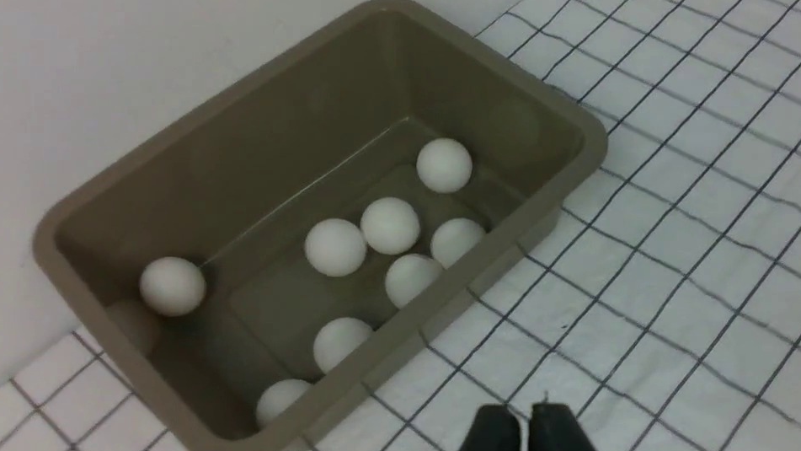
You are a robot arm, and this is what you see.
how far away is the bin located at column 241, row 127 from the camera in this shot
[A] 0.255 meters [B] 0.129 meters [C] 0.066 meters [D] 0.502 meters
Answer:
[D]
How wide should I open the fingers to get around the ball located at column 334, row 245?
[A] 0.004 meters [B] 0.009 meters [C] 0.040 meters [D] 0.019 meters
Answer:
[C]
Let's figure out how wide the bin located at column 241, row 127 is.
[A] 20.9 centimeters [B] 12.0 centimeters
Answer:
[A]
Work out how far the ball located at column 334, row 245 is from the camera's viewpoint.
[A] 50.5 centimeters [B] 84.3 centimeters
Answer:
[A]
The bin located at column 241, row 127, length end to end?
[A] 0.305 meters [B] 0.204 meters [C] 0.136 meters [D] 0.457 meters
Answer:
[A]
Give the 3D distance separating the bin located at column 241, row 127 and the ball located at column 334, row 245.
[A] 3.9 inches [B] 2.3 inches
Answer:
[A]
